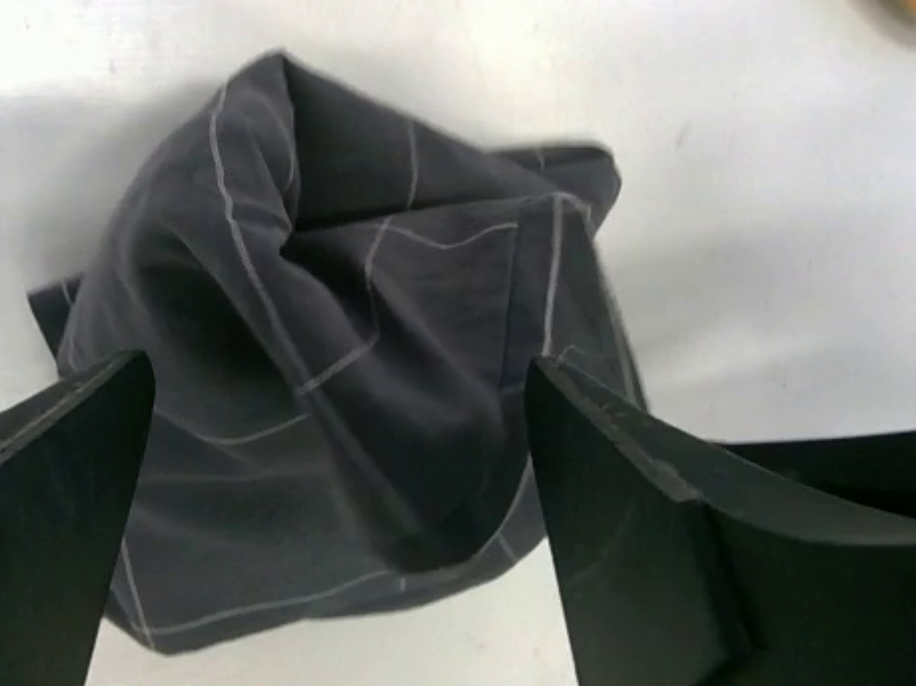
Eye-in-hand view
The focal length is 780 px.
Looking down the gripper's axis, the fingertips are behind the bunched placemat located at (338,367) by 2.4 centimetres.
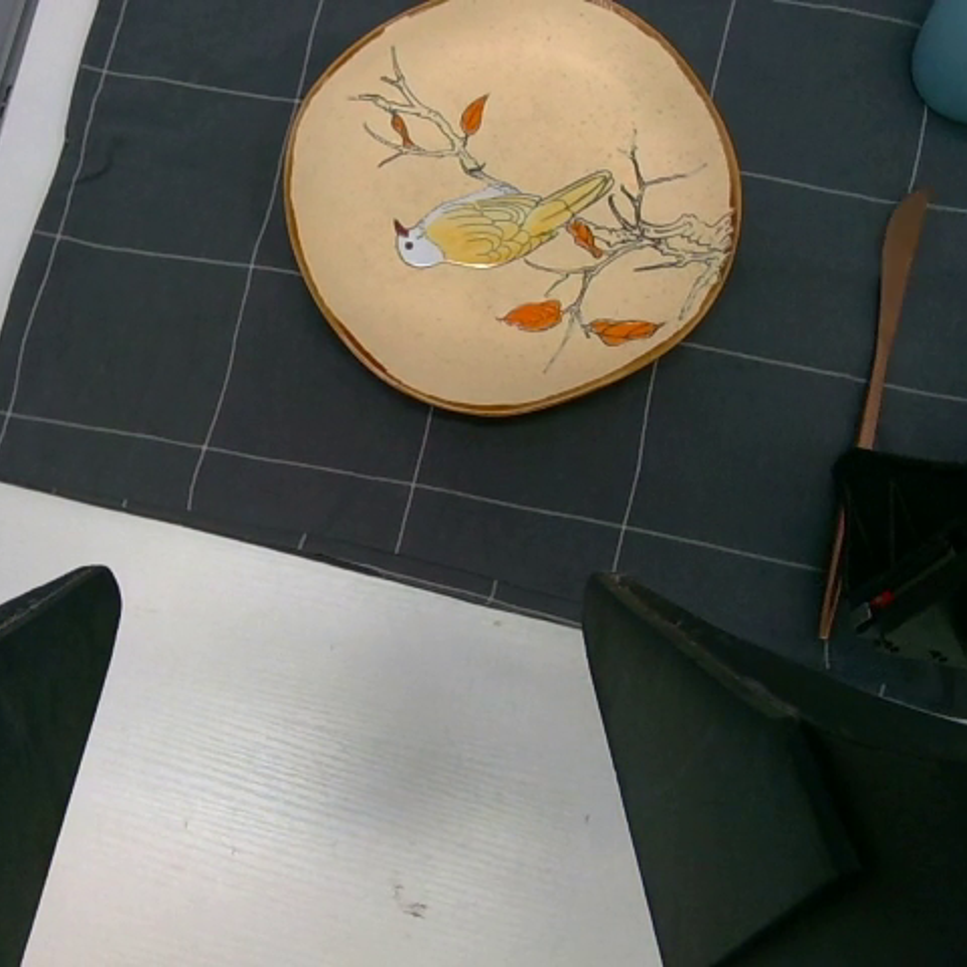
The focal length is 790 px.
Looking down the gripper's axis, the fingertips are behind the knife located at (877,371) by 18.5 centimetres.
